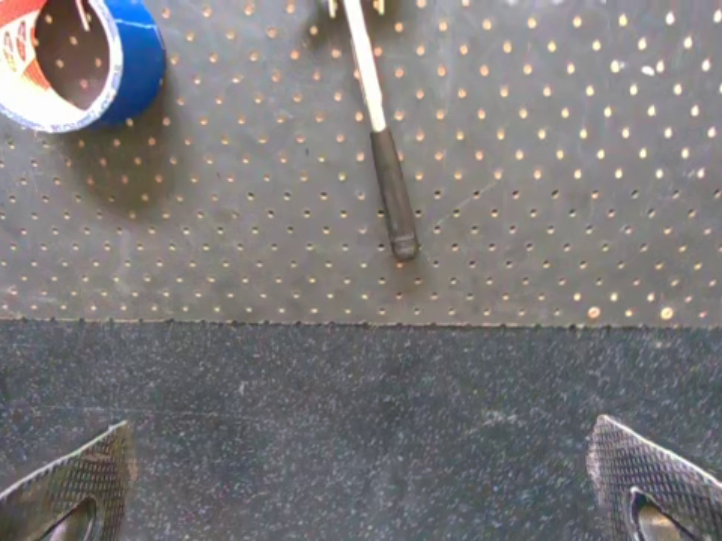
the pegboard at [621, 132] distance (gripper tips) ... 277 millimeters
the tape roll approach-axis distance ahead of gripper ... 259 millimeters
wrist cam up-down from the gripper axis to the tape roll ... up by 50 millimeters
fingertip-to-tape roll lateral offset ... left by 194 millimeters
